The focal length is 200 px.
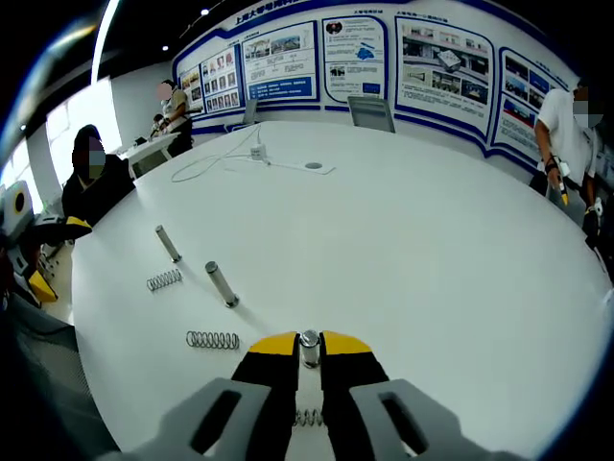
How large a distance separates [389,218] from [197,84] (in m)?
4.219

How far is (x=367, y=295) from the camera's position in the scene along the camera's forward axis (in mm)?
196

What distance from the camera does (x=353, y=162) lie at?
475 mm

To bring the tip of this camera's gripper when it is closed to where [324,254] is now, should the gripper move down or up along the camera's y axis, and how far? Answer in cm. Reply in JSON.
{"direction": "up", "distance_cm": 4.1}

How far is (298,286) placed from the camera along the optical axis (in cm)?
20.9

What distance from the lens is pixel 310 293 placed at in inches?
7.96

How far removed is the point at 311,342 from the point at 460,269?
222 millimetres

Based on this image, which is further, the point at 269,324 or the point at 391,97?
the point at 391,97

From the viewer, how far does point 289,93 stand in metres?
2.010

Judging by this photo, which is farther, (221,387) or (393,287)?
(393,287)

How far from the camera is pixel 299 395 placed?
125 millimetres

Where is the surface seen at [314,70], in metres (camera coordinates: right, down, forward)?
(0.039, -1.851, 1.669)

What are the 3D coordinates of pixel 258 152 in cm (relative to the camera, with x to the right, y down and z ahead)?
(-13.7, -22.5, 48.5)

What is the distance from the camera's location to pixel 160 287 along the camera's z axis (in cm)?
20.4

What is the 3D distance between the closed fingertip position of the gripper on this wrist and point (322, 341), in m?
0.028

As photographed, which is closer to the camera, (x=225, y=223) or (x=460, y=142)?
(x=225, y=223)

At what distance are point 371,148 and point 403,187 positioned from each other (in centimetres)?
27.6

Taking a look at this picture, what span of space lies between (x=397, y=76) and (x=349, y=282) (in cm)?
207.6

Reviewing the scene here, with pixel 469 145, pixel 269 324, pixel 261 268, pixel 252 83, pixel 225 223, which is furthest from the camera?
pixel 252 83

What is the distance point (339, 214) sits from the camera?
0.305 meters

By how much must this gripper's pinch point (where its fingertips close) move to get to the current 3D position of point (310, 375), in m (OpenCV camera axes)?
(-0.004, 0.052, 0.013)

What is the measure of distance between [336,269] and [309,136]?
24.93 inches

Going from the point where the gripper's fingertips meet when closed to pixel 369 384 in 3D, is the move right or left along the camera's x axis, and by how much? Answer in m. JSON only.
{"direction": "right", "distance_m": 0.019}

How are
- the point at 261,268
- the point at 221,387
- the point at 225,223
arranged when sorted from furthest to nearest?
the point at 225,223, the point at 261,268, the point at 221,387

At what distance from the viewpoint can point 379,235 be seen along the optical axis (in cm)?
26.5

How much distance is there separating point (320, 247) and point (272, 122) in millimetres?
1103

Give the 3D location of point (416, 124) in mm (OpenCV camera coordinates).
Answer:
(1039, -1109, 1547)
